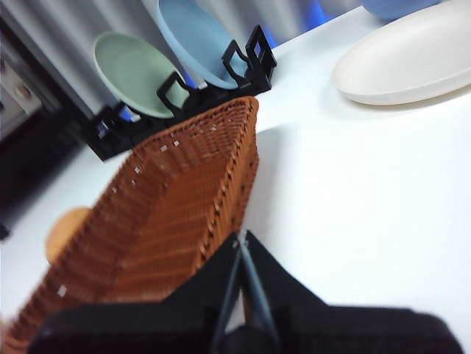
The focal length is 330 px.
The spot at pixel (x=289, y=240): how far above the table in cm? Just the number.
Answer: 0.0
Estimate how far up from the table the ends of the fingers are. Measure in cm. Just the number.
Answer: 11.2
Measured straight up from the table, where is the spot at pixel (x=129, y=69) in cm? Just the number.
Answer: 12.5
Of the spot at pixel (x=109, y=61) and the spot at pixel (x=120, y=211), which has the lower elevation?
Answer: spot at pixel (x=120, y=211)
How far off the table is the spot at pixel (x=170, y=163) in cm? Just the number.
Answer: 2.8
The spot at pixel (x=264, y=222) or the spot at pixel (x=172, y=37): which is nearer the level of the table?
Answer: spot at pixel (x=264, y=222)
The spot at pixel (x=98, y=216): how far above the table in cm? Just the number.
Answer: 5.6
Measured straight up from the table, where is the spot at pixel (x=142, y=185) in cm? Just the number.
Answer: 3.4
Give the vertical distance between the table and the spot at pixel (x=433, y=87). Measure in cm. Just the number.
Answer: 2.2
